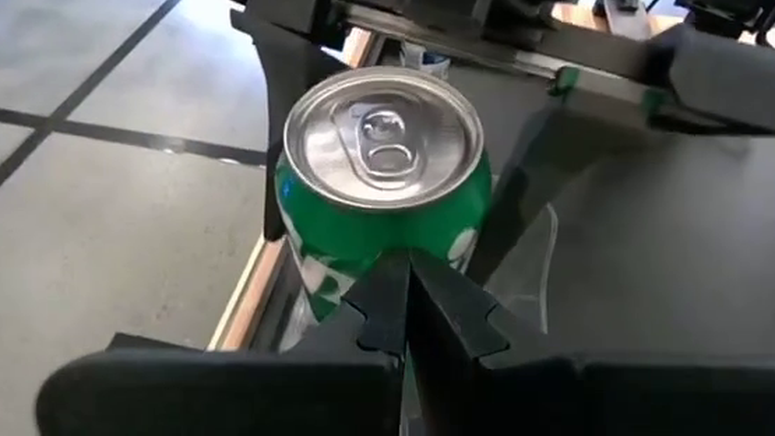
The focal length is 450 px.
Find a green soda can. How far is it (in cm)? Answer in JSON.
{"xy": [383, 169], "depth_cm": 11.7}
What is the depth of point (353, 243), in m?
0.117
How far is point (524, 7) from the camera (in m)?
0.126
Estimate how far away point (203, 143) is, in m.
1.627
